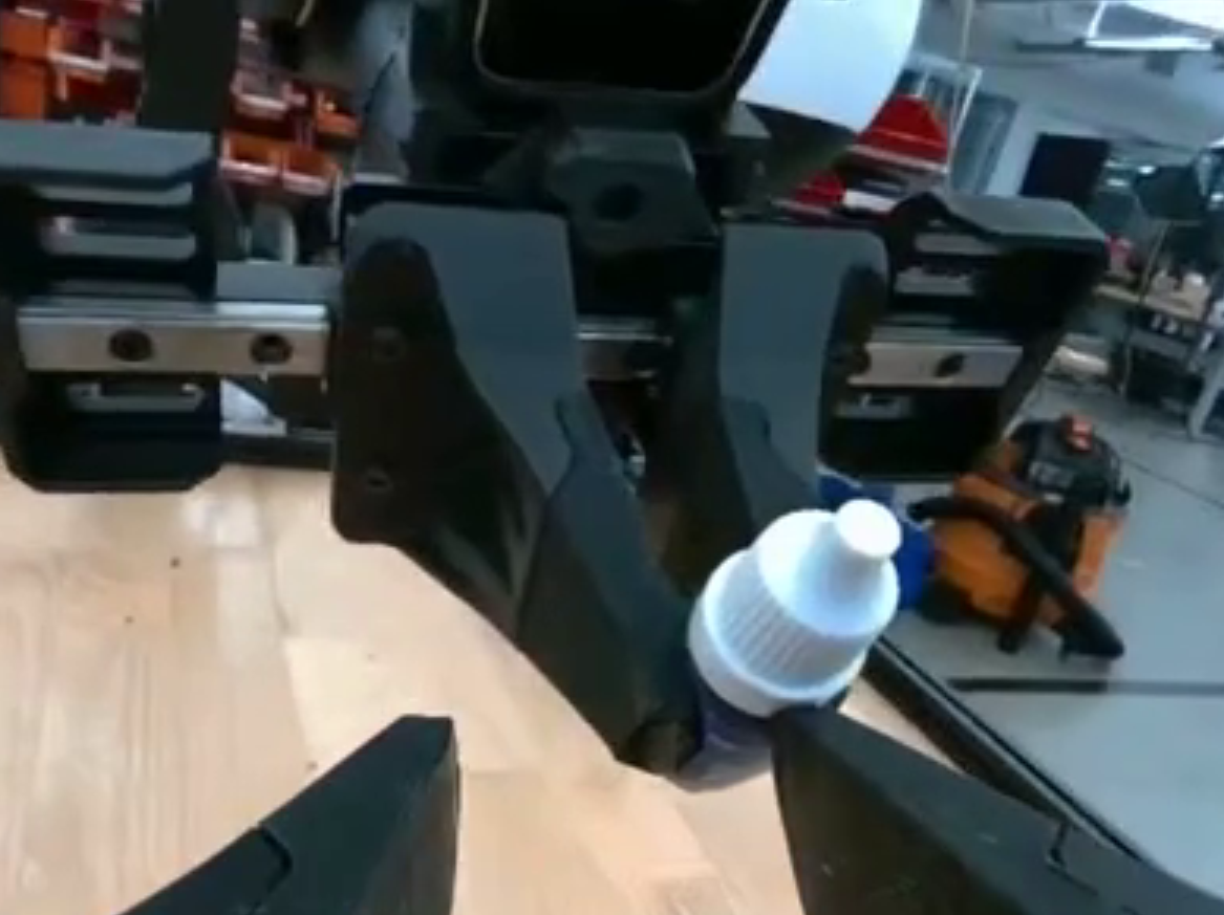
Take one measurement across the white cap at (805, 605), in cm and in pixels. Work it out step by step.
Actual span ≈ 1.6 cm
Edge pixels: (729, 556), (869, 647)
Apparent span = √((869 - 729)² + (647 - 556)²) = 167 px
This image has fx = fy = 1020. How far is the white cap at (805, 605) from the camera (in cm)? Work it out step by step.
Depth = focal length × actual span / apparent span = 1020 × 1.6 / 167 = 9.8 cm
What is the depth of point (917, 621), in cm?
270.0
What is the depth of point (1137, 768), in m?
2.194
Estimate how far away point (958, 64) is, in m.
4.287
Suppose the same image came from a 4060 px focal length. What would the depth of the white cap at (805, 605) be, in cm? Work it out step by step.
Depth = focal length × actual span / apparent span = 4060 × 1.6 / 167 = 38.9 cm
